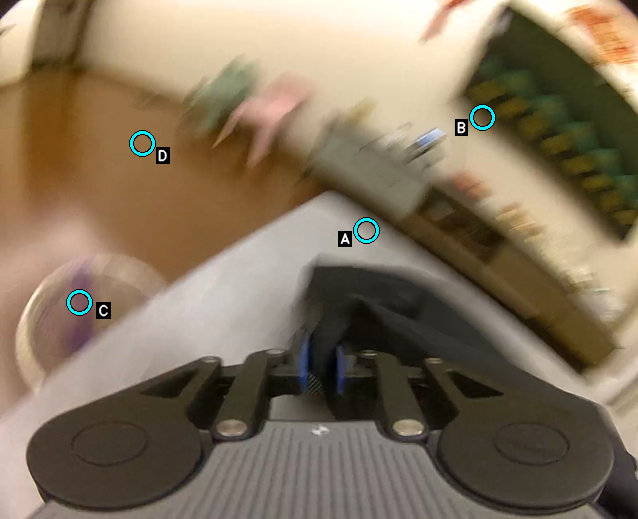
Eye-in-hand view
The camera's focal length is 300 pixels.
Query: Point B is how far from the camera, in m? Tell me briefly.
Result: 1.24 m from the camera.
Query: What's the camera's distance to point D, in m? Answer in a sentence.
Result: The camera is 1.39 m from point D.
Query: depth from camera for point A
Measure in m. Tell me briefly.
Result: Depth: 0.48 m.
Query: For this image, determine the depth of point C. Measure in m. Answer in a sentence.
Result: It's about 0.41 m away.
